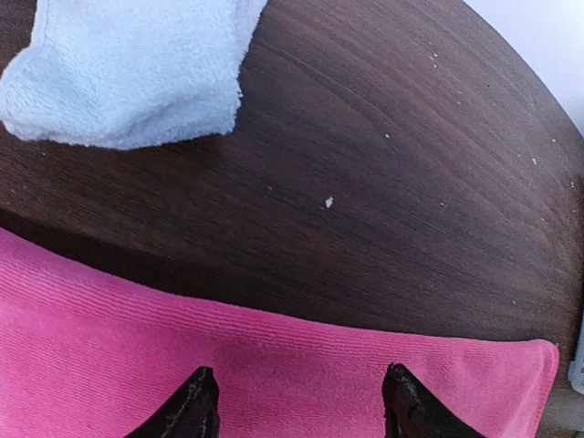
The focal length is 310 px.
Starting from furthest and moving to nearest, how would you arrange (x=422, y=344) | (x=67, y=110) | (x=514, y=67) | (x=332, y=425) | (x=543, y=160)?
(x=514, y=67) > (x=543, y=160) > (x=422, y=344) > (x=332, y=425) > (x=67, y=110)

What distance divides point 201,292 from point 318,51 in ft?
0.437

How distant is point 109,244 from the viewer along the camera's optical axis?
0.100 m

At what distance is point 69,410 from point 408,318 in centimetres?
15.4

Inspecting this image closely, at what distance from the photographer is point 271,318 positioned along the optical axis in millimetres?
107

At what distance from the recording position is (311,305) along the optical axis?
12.4cm

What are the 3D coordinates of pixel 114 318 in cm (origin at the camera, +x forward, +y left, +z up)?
(8.6, 6.0, -3.3)

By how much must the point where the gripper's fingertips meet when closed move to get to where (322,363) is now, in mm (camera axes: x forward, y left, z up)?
(18, -8, -2)

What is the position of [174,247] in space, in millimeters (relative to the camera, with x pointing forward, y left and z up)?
(109, 45, -11)

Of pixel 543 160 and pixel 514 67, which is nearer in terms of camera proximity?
pixel 543 160

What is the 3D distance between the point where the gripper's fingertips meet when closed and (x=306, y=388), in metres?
0.019

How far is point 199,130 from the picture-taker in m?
0.102

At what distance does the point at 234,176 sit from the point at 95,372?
93 millimetres

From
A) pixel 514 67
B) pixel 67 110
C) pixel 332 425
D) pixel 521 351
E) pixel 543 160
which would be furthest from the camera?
pixel 514 67

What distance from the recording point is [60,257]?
88mm

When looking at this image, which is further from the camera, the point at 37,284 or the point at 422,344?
the point at 422,344

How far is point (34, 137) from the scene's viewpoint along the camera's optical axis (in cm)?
7.5

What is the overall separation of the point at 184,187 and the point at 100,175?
0.035 meters

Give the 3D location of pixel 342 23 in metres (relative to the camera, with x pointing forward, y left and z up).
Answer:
(0.163, -0.028, 0.119)

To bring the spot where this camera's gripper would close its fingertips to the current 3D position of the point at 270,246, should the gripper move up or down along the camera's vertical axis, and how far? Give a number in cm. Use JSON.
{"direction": "up", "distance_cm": 4.3}

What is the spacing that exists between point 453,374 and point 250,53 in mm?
196

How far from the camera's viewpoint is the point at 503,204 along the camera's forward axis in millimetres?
187

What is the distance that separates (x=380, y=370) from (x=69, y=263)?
130 millimetres

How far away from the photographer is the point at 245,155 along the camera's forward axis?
12.6cm

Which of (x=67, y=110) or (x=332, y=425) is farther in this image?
(x=332, y=425)

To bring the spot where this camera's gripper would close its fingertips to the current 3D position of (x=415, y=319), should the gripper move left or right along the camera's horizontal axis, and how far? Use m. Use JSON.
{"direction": "right", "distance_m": 0.058}

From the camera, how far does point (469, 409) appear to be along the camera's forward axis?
13.7cm
